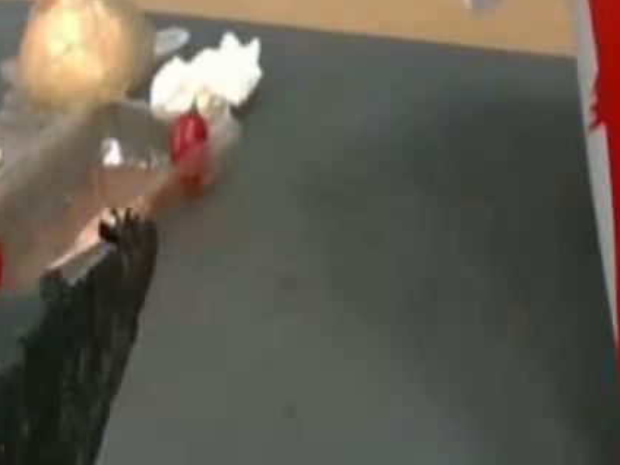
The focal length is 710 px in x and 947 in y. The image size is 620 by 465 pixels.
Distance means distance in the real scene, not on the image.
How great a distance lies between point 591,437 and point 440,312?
0.290 ft

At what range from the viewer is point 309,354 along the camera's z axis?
1.085 feet

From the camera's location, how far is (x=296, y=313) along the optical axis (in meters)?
0.351

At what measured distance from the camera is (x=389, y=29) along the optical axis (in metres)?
0.605

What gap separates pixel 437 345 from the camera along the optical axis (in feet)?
1.078

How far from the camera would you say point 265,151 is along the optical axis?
0.465m

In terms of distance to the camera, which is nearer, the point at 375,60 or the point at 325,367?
the point at 325,367

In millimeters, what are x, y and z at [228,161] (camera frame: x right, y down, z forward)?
(-50, -33, 458)

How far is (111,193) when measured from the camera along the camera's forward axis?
0.431 metres

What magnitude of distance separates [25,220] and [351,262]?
17.5 cm

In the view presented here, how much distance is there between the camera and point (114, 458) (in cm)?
29.7

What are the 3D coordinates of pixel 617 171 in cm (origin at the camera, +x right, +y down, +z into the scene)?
(10.0, -1.5, 22.3)

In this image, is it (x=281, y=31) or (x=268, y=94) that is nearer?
(x=268, y=94)

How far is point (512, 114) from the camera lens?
0.483 metres

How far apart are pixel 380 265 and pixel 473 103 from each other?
0.168 m

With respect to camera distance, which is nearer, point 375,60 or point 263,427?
point 263,427

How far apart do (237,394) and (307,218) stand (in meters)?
0.113

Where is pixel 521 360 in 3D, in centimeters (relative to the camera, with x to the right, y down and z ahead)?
(9.6, 4.4, 31.6)

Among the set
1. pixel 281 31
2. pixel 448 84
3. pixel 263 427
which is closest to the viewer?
pixel 263 427

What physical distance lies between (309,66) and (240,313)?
0.239 meters

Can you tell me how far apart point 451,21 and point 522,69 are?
0.097m

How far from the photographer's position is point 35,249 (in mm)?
396

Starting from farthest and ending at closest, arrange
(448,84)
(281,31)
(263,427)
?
(281,31) → (448,84) → (263,427)
